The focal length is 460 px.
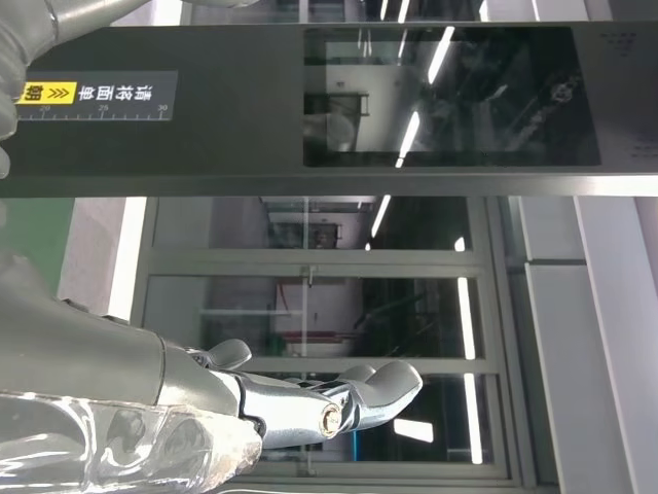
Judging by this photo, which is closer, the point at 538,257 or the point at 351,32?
the point at 351,32

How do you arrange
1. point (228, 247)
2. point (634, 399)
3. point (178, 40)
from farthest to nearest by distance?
point (228, 247), point (634, 399), point (178, 40)

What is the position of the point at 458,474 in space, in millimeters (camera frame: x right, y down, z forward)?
(723, 1284, 2605)

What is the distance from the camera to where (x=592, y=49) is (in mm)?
403

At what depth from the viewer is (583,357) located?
8.763 ft

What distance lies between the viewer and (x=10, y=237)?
0.687 meters

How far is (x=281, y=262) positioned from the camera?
126.56 inches

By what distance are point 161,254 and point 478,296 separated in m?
2.229

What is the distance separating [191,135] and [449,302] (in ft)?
9.818

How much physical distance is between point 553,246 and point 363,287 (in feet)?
4.069

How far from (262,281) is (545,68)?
9.809ft

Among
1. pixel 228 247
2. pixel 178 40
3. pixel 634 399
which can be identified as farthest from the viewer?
pixel 228 247

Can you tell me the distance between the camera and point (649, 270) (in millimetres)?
2658

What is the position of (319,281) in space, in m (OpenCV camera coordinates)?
(-0.075, 0.246, 3.274)

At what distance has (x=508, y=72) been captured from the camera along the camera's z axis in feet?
1.301

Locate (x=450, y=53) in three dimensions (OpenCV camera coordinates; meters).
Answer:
(0.106, -0.169, 0.402)

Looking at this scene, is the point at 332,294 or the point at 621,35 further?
the point at 332,294

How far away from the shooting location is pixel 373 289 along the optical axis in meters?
3.234

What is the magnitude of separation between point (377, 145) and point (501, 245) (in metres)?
3.065

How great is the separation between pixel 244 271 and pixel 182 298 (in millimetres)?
491

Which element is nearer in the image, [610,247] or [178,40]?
[178,40]

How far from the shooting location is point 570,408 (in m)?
2.575

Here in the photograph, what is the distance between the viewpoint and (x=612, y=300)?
2.596 m
